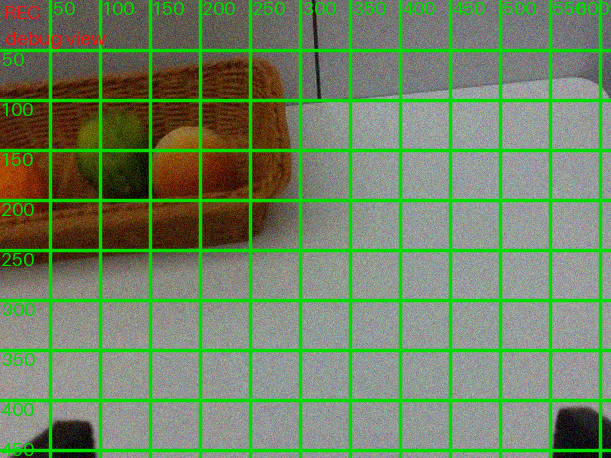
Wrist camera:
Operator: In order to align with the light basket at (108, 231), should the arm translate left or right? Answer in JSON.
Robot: {"answer": "left"}
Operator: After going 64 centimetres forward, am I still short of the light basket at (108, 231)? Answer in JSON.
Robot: {"answer": false}
